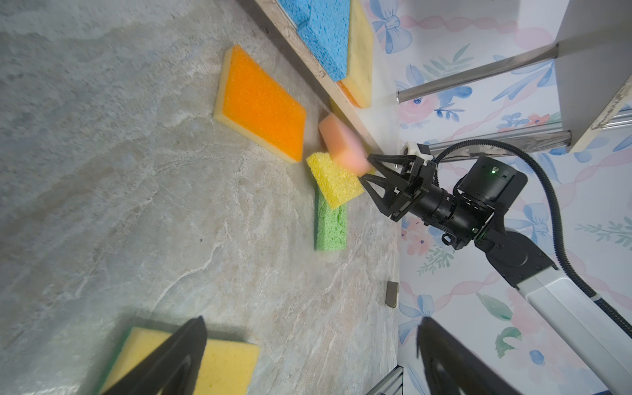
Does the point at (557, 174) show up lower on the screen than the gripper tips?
No.
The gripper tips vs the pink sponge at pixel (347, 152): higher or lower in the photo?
Lower.
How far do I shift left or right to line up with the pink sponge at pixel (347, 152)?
Right by 60 millimetres.
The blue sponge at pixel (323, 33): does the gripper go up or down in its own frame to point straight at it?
Up.
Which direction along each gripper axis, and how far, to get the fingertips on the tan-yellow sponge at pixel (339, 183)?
Right by 45 millimetres / down by 33 millimetres / forward by 238 millimetres.
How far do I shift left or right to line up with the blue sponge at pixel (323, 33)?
Right by 16 millimetres.
